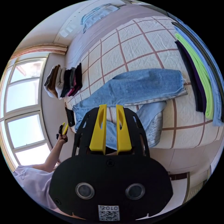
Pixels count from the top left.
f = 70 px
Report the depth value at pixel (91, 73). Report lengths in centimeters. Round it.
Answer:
59cm or so.
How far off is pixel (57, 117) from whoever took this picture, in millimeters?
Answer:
That's 1288mm.
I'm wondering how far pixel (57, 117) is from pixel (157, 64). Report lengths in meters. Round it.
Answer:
I get 1.98m.
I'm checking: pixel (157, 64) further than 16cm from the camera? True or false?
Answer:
True.
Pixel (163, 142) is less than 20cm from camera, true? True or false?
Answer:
False.
